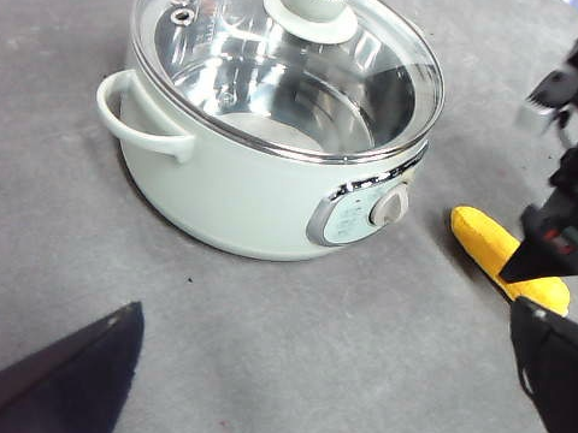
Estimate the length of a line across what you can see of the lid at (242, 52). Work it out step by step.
True size ≈ 23.7 cm
Opposite edges: (133, 39), (440, 76)
Size in the image = sqrt((440 - 133)^2 + (76 - 39)^2) = 309 px
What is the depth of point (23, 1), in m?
0.561
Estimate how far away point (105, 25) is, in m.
0.575
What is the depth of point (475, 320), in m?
0.478
